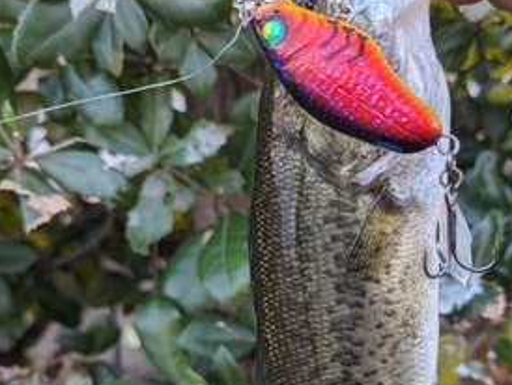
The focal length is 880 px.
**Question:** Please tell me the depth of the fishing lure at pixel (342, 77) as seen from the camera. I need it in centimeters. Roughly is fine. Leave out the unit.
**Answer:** 19

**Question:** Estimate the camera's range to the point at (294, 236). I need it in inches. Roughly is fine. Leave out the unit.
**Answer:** 10

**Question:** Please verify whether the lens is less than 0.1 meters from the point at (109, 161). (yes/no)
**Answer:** no

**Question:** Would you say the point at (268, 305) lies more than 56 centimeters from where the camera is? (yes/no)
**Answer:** no

